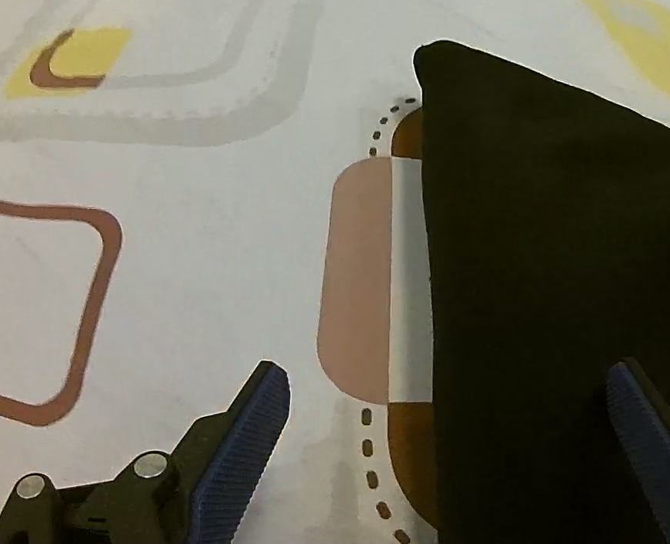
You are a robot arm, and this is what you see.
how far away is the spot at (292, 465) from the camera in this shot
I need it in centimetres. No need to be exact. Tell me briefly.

About 15 cm from the camera.

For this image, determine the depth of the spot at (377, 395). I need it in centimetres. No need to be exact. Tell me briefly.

Maybe 17 cm.

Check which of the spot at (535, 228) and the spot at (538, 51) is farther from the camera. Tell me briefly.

The spot at (538, 51) lies farther out.

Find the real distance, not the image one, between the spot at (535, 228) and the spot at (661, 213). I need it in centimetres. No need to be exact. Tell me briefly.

Somewhere around 6 cm.

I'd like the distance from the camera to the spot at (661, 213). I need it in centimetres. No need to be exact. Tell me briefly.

15 cm from the camera.

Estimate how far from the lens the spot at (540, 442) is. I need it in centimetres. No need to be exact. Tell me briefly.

Approximately 12 cm.

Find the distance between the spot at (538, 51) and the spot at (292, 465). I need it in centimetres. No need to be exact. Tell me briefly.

Around 31 cm, point to point.

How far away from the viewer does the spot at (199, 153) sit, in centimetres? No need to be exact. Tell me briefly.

Depth: 22 cm.

